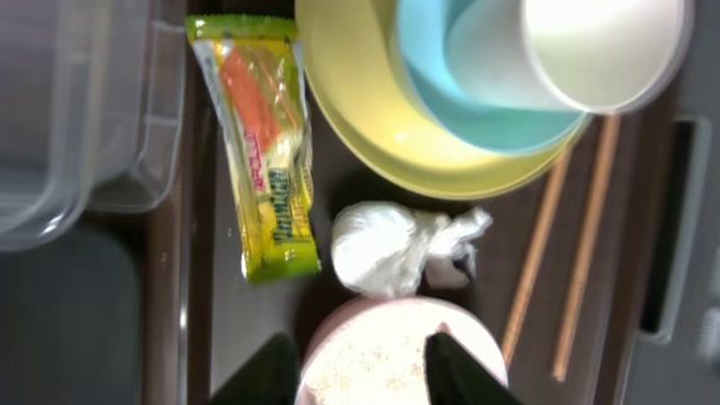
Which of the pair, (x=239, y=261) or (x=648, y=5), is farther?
(x=239, y=261)

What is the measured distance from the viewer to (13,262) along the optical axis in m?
0.20

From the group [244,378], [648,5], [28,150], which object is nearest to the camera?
[244,378]

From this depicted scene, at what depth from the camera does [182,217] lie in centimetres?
21.0

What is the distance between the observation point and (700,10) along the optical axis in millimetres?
257

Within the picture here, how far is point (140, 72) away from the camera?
195 mm

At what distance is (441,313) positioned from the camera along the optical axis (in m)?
0.21

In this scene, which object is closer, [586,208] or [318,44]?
[318,44]

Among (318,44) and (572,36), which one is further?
(318,44)

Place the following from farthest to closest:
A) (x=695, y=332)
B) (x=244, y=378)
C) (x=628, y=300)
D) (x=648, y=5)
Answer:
1. (x=628, y=300)
2. (x=695, y=332)
3. (x=648, y=5)
4. (x=244, y=378)

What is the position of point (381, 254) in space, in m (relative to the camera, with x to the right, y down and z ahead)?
(0.011, 0.026, 0.199)

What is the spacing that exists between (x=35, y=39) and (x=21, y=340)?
0.488 ft

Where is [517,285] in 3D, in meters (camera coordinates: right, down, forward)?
(0.105, 0.056, 0.268)

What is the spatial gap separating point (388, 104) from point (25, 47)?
17.6 centimetres

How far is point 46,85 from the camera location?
7.47 inches

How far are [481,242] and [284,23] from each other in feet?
0.56

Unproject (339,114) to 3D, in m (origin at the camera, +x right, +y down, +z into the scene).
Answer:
(-0.011, -0.046, 0.213)

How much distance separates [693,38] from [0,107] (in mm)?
393

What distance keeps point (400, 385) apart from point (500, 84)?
18.4 cm

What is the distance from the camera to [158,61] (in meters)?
0.20

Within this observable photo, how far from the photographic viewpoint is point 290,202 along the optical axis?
0.21 meters

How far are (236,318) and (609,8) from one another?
237 millimetres

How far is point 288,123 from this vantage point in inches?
8.09
